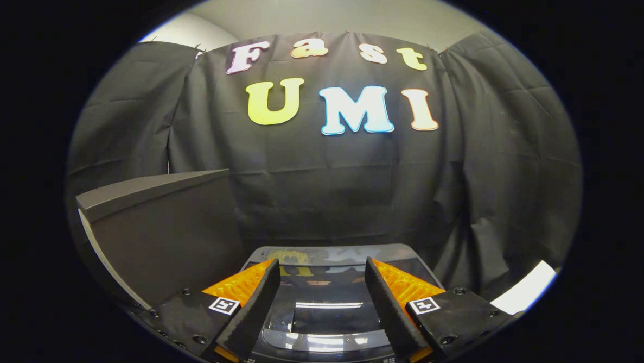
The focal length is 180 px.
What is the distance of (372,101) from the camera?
80.2 cm

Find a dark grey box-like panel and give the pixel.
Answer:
[159,233]

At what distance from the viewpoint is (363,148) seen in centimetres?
82.2

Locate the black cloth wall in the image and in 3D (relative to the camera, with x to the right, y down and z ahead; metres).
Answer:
[354, 195], at (0.157, 0.079, 0.844)

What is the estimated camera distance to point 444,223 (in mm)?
848

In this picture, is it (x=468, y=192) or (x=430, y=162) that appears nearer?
(x=468, y=192)

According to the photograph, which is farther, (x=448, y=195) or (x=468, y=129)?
(x=448, y=195)

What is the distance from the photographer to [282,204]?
33.88 inches

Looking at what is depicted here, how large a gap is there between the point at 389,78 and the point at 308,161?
726 millimetres

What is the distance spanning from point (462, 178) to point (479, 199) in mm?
179

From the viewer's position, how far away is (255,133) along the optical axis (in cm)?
83.7

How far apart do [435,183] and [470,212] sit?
0.895ft

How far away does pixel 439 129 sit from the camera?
794 mm

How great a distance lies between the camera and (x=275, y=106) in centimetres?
83.1

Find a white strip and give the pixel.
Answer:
[525, 288]

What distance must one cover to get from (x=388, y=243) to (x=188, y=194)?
939 millimetres

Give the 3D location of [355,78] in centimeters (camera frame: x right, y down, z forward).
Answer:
(17.3, -64.5, 80.2)

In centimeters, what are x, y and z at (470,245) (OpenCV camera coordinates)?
(78.2, 37.1, 62.5)

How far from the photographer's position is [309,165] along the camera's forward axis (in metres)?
0.842
